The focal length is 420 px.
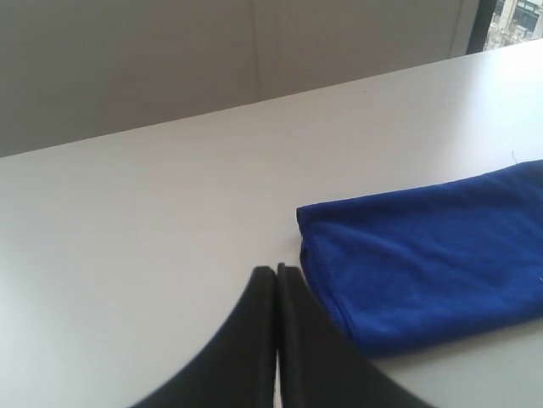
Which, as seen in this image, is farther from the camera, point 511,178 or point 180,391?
point 511,178

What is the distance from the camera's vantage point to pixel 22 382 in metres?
0.359

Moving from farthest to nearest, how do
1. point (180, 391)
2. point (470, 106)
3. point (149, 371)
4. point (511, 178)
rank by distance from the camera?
1. point (470, 106)
2. point (511, 178)
3. point (149, 371)
4. point (180, 391)

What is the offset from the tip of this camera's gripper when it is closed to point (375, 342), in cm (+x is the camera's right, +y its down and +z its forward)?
(8.7, 10.0, 23.2)

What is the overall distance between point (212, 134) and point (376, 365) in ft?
1.349

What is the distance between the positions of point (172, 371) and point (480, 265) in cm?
30.1

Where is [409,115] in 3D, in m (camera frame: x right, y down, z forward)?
(0.214, -0.107, 0.644)

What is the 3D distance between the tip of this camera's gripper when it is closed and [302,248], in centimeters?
32.9

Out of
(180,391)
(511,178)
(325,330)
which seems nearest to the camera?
(180,391)

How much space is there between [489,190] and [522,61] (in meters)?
0.411

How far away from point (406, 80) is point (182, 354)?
582 millimetres

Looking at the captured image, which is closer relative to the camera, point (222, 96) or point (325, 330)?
point (325, 330)

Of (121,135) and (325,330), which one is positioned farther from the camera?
(121,135)

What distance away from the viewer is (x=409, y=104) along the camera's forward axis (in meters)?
0.669

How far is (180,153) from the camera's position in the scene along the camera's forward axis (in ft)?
2.007

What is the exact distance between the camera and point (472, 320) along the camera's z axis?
36.0 centimetres

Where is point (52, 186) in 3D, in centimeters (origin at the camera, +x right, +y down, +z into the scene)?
(-29.5, 0.2, 57.1)

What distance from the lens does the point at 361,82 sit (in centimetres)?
73.5

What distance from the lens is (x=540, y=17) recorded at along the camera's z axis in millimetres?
2131

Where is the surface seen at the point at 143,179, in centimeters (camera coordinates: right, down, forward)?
(-17.2, -0.7, 56.9)

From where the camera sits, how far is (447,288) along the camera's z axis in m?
0.389

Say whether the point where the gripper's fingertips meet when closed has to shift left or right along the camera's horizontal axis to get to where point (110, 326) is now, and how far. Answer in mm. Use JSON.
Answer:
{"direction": "left", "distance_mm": 152}

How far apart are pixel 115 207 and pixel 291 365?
0.495m

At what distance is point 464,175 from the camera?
1.729ft

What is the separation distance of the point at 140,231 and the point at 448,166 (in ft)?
1.293

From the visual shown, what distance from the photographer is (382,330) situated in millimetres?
357

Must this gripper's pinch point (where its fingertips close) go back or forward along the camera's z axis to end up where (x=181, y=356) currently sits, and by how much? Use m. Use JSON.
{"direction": "forward", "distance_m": 0.250}
